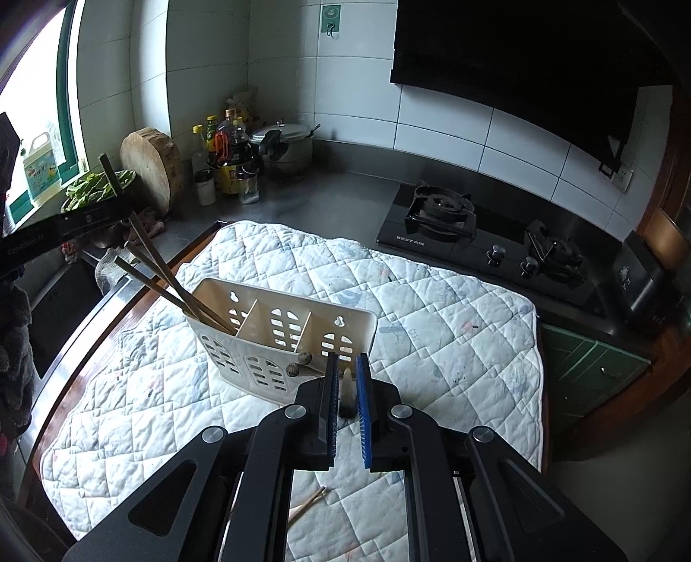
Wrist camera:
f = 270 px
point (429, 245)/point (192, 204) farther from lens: Point (192, 204).
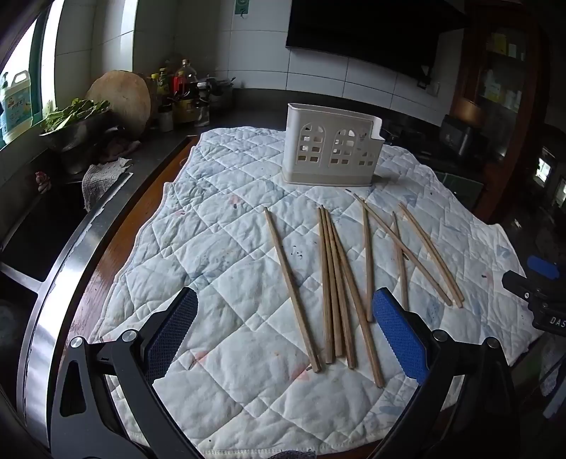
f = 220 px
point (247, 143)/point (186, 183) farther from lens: Point (247, 143).
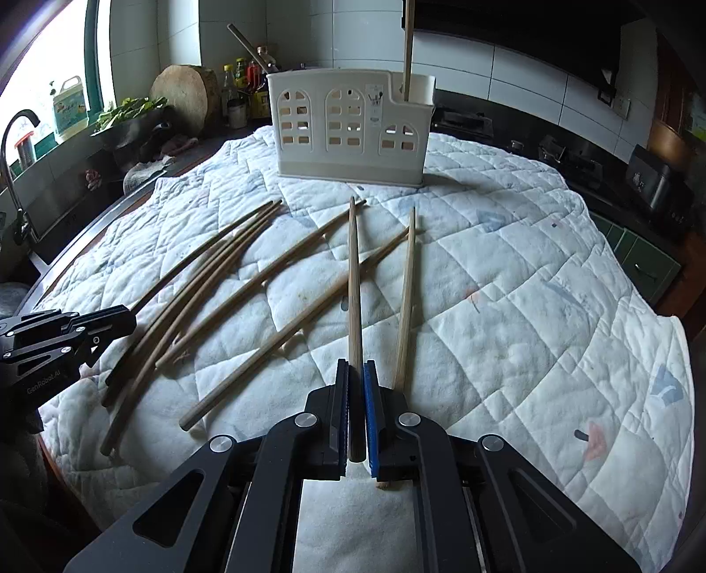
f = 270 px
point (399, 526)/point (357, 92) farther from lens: Point (357, 92).
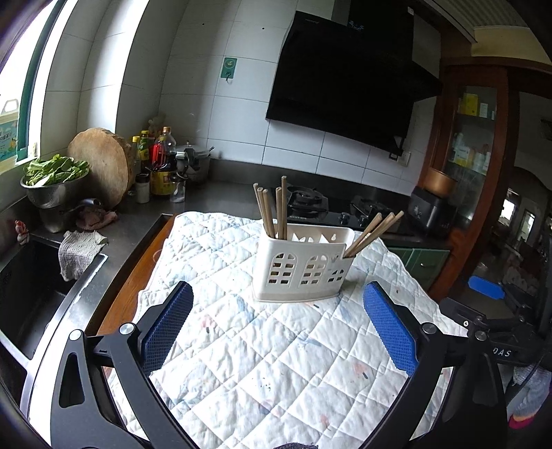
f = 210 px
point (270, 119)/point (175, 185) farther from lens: Point (270, 119).
